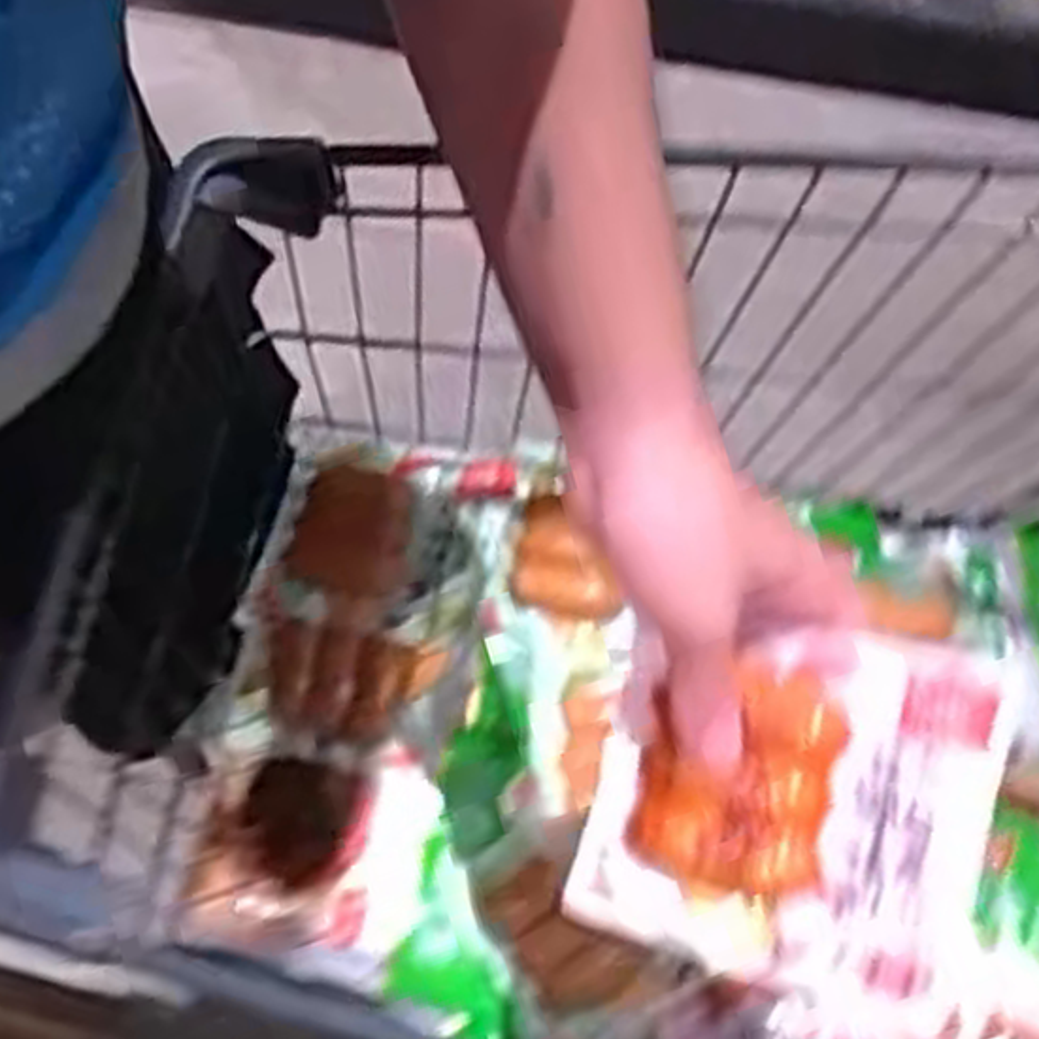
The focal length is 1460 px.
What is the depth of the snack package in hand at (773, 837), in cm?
53.2
